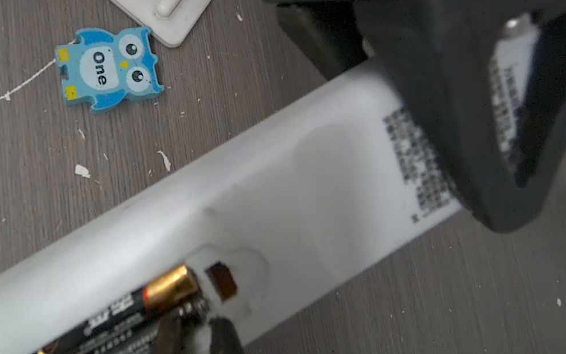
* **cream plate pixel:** not visible
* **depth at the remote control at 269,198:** 0.097 metres
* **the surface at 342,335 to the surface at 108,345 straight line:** 0.291 metres
